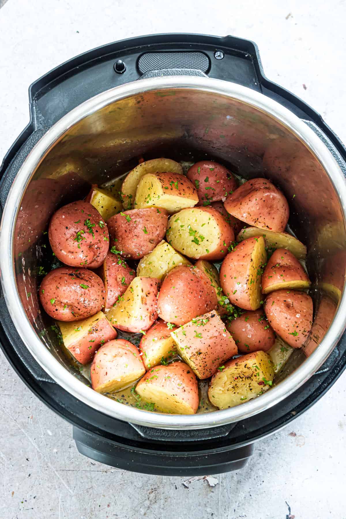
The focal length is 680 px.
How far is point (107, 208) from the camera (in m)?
0.564
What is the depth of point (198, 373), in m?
0.520
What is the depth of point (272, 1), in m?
0.649
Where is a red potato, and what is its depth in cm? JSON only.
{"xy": [244, 273], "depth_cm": 52.4}
